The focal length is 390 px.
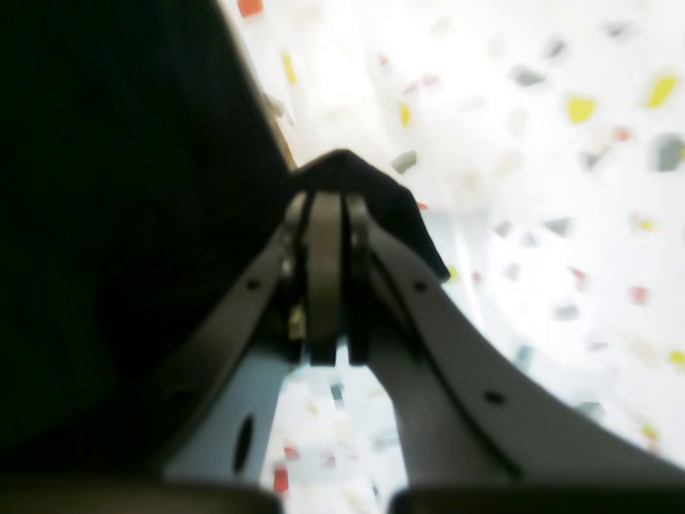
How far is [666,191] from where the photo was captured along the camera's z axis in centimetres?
14.3

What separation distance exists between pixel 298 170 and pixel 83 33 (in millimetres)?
90

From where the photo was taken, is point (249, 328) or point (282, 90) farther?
point (282, 90)

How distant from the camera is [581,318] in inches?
6.28

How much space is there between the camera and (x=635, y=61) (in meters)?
0.133

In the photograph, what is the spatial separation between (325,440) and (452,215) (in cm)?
12.1

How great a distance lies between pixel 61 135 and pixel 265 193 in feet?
0.272

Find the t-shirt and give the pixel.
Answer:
(56, 214)

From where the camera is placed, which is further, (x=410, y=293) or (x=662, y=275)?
(x=662, y=275)

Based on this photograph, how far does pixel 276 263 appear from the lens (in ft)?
0.302

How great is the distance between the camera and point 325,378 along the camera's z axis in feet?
0.588

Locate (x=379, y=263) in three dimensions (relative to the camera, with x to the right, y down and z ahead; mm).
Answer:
(9, 2, 92)

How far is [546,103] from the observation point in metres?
0.139

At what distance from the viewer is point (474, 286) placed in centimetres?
16.0

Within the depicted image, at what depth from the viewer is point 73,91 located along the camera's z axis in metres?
0.142

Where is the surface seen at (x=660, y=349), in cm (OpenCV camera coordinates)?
(12.9, 3.7, 16.0)

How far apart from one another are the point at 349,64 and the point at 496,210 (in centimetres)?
7.8

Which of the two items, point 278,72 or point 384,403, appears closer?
point 278,72
